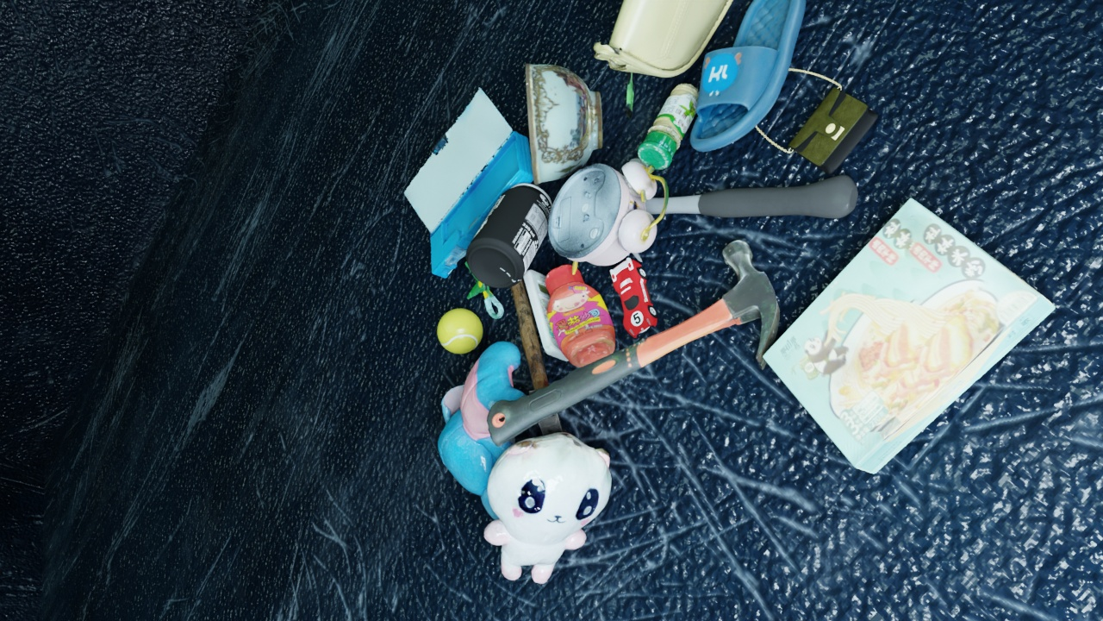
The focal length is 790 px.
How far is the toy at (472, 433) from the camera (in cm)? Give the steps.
Opposite edges: (498, 341), (466, 489)
Actual size ≈ 18.8 cm
Size in the image = √((498 − 466)² + (489 − 341)²) = 151 px
Distance from the camera = focal length × actual size / size in the image = 790 × 18.8 / 151 = 98.4 cm
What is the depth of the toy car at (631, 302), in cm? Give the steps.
Opposite edges: (625, 257), (645, 331)
Actual size ≈ 8.9 cm
Size in the image = √((645 − 625)² + (331 − 257)²) = 77 px
Distance from the camera = focal length × actual size / size in the image = 790 × 8.9 / 77 = 91.3 cm
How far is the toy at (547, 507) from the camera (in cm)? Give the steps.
Opposite edges: (544, 435), (544, 583)
Actual size ≈ 16.4 cm
Size in the image = 583 − 435 = 148 px
Distance from the camera = focal length × actual size / size in the image = 790 × 16.4 / 148 = 87.5 cm
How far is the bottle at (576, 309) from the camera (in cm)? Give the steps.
Opposite edges: (556, 267), (597, 360)
Actual size ≈ 12.5 cm
Size in the image = √((597 − 556)² + (360 − 267)²) = 102 px
Distance from the camera = focal length × actual size / size in the image = 790 × 12.5 / 102 = 96.8 cm
